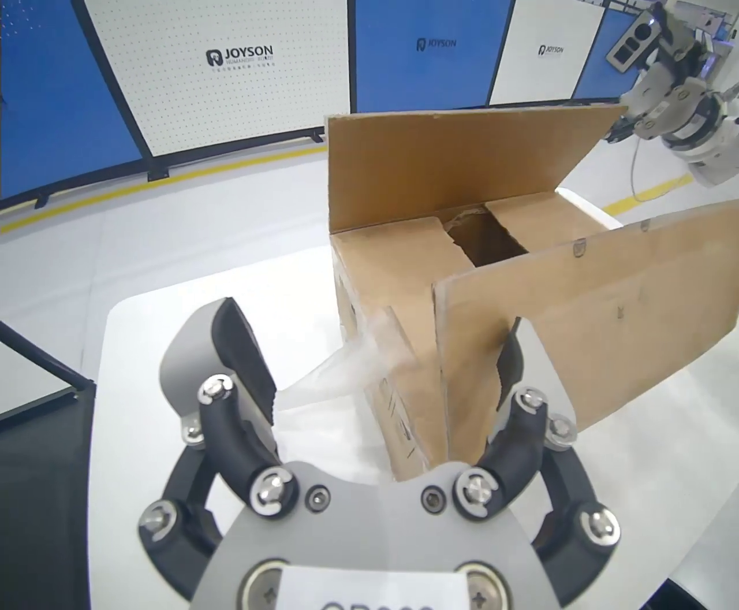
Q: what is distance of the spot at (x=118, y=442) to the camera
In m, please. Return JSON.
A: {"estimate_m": 0.293}
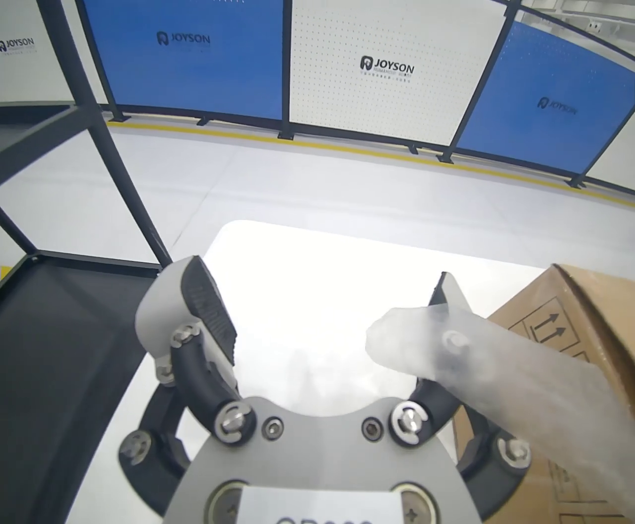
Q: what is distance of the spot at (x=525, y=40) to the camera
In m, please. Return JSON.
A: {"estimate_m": 1.481}
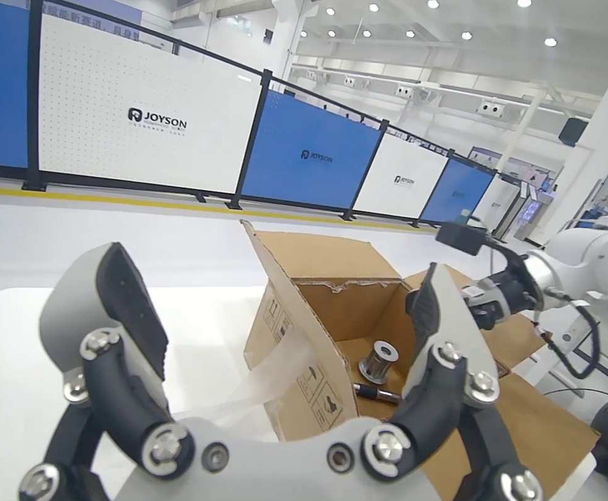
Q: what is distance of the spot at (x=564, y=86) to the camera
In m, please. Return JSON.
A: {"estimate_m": 6.370}
